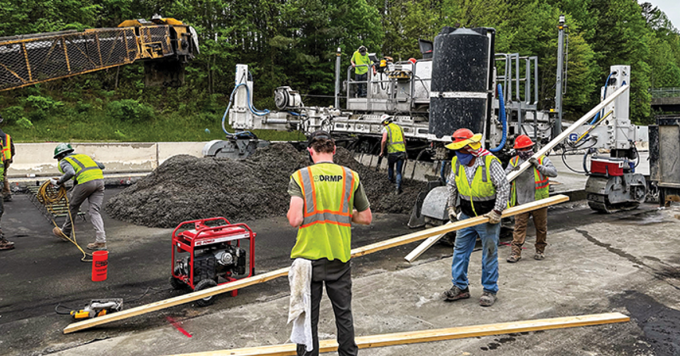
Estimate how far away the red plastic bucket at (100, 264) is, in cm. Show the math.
Endpoints: (100, 250), (99, 281)
Actual size ≈ 38.4 cm
Size in the image = √((100 − 99)² + (281 − 250)²) = 31 px
Focal length ≈ 520 px
Depth = focal length × actual size / size in the image = 520 × 38.4 / 31 = 644.1 cm
